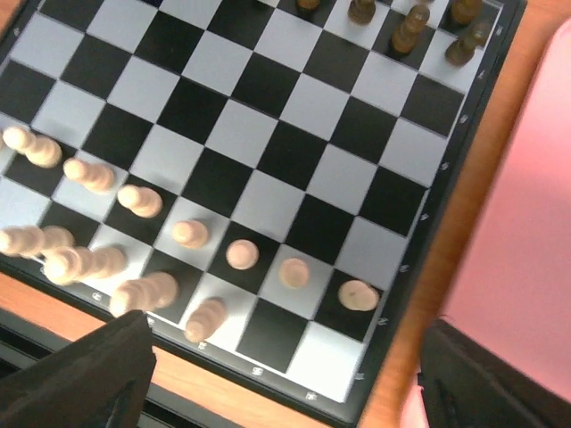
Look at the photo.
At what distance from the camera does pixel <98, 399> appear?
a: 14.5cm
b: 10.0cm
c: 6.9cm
c: 6.9cm
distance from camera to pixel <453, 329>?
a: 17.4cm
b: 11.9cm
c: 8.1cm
c: 8.1cm
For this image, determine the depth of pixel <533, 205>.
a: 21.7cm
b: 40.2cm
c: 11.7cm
a: 21.7cm
